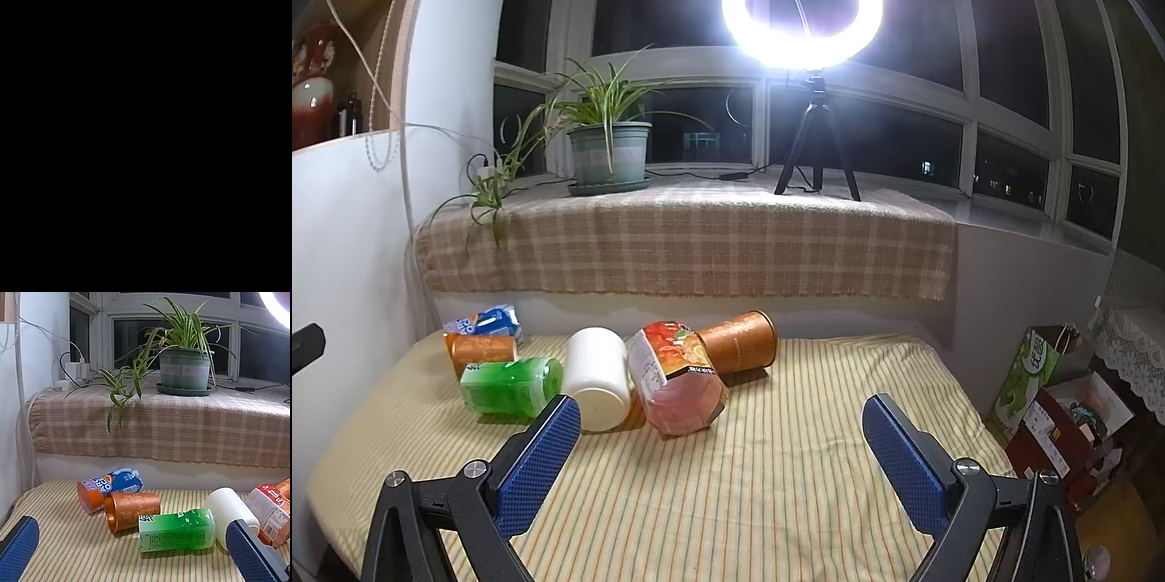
Which object, the red-orange printed cup seen at (274, 518) or the windowsill seen at (195, 429), has more distance to the camera? -> windowsill
So how far away from us is the copper cup seen at (131, 512) in this picture? In inches, please. Leave out the unit. -> 13.7
From the point at (199, 573), how far is the copper cup seen at (131, 512)? In inches, please. Leave out the unit. -> 5.7
